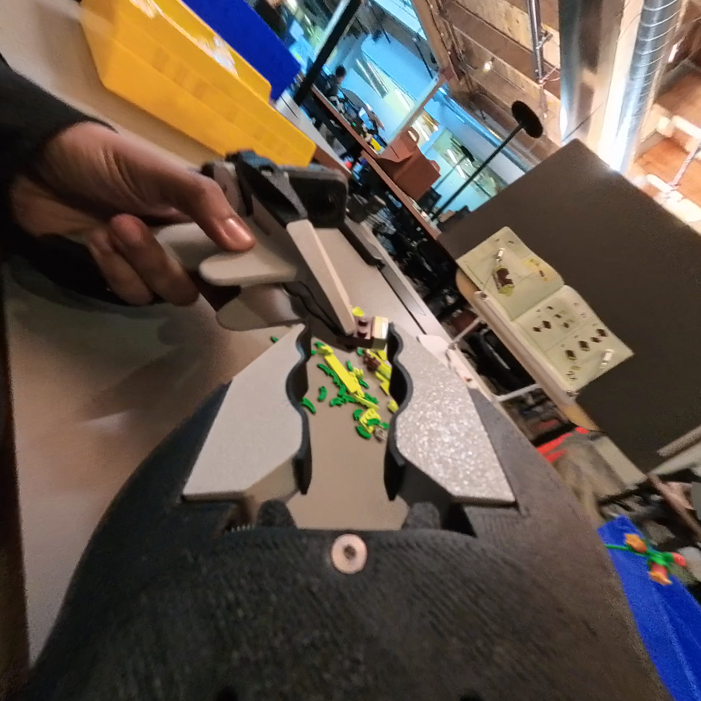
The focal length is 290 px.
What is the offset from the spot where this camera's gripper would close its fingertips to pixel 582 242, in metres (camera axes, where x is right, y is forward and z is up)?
(0.370, 0.317, 0.158)

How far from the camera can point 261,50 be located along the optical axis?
2.225 ft

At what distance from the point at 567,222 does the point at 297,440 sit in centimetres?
59.4

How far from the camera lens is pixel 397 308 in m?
0.61

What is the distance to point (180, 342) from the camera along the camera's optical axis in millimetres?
207

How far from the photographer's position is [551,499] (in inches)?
2.44

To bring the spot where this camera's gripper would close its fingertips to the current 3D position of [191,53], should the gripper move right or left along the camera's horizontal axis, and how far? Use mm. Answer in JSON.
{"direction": "left", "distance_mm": 187}

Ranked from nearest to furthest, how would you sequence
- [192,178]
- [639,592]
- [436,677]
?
[436,677] < [192,178] < [639,592]

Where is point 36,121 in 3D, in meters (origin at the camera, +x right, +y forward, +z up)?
(-0.143, 0.134, 0.104)

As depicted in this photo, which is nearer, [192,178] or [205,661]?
[205,661]

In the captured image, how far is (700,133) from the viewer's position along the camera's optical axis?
3.03 metres

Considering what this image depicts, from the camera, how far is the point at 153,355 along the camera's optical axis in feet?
0.61

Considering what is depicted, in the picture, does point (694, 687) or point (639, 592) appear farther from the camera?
point (639, 592)

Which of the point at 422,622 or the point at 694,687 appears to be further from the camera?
the point at 694,687

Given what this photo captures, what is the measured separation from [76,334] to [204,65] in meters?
0.39

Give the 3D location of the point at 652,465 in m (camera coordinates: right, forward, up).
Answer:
(0.412, 0.402, -0.157)

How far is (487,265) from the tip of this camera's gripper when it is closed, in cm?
43.2

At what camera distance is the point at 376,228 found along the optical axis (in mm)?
2121

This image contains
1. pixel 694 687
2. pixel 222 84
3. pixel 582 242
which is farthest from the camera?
pixel 582 242

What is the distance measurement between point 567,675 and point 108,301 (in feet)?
0.80

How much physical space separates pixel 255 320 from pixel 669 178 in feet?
19.57

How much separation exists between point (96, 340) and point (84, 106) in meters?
0.30

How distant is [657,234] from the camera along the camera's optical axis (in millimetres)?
446

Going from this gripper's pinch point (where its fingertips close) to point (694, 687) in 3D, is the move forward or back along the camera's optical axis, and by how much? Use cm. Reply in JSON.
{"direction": "forward", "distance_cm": 2.4}

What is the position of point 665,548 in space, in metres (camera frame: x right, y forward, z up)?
(3.411, 3.186, -2.142)

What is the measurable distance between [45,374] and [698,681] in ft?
2.14

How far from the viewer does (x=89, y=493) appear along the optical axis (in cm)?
12.9
